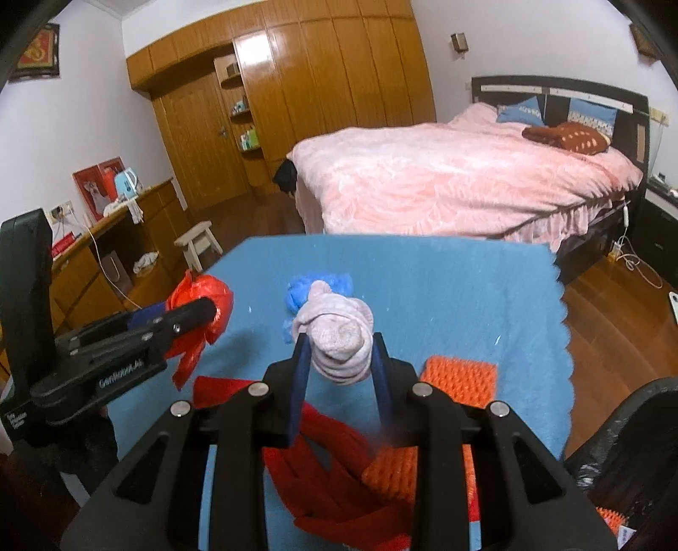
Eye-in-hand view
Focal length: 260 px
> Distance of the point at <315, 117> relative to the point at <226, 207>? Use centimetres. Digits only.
156.8
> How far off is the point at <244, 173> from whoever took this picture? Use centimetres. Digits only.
315.3
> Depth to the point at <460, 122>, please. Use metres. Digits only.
1.801
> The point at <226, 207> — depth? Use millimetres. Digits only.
3011
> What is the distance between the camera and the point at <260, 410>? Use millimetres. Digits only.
70
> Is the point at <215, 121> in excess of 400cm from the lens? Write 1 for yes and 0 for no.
0
